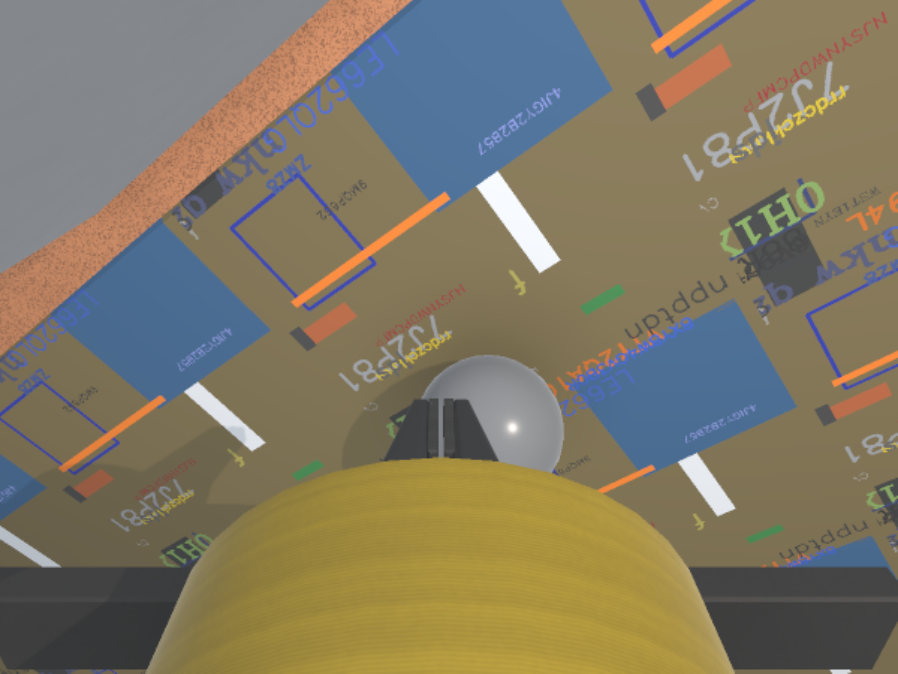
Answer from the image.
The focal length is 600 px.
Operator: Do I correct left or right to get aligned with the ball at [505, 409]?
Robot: Right
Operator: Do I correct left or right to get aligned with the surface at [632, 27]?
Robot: Right
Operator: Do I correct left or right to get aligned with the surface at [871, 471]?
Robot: Right
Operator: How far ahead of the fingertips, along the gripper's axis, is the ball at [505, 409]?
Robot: ~2.2 inches
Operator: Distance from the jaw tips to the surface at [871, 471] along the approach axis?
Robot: ~3.7 inches
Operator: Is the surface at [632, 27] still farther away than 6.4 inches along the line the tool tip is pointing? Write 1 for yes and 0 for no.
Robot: 0
